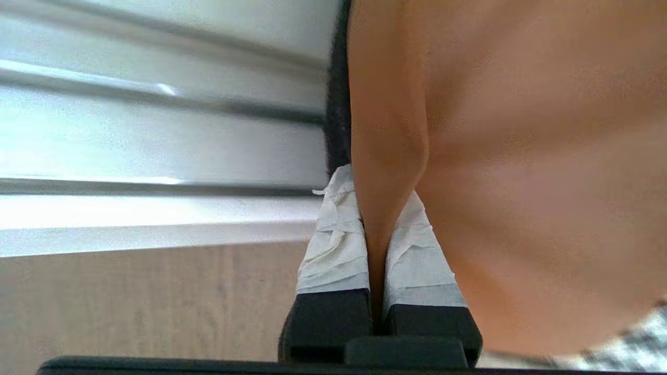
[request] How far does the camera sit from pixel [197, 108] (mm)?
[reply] 244 millimeters
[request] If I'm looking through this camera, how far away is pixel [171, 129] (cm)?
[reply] 23.9 centimeters
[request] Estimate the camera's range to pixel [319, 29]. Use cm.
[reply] 25.1 centimeters
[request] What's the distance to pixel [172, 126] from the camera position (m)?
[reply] 0.239 meters
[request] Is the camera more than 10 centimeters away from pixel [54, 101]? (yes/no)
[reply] yes
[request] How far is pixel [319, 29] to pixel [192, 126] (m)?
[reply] 0.118 meters
